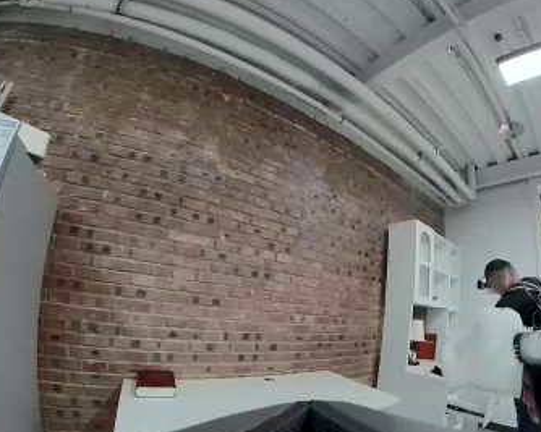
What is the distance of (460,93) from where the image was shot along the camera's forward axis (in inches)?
68.73

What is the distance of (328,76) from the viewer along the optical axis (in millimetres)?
1640

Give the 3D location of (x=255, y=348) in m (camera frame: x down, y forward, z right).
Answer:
(0.728, 1.226, -0.106)

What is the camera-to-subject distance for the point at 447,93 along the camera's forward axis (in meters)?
1.806

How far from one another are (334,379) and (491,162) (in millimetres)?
3119

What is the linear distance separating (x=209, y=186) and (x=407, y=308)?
157.7 cm

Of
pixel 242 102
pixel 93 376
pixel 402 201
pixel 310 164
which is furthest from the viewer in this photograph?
pixel 402 201

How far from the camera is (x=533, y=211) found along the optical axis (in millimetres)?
1822

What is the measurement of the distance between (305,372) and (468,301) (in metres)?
2.152

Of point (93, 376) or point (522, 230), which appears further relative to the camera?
point (522, 230)

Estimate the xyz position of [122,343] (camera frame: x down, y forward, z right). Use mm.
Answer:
(538, 954, -705)

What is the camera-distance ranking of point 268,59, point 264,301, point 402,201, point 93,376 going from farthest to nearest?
point 402,201, point 268,59, point 264,301, point 93,376

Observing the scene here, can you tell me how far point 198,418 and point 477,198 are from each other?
348.6 centimetres

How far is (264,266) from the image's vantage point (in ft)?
4.590

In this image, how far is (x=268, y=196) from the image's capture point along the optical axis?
153.9 centimetres

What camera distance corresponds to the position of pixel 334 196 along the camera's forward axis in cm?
182.6

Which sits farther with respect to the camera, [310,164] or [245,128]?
[310,164]

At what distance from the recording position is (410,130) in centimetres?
177.2

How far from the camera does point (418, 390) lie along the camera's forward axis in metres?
1.169

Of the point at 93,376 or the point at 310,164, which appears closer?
the point at 93,376

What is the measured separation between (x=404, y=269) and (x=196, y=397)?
5.465ft

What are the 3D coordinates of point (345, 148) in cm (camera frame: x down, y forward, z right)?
(-59.5, 205.0, 61.7)

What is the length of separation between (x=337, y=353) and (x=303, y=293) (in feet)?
1.729
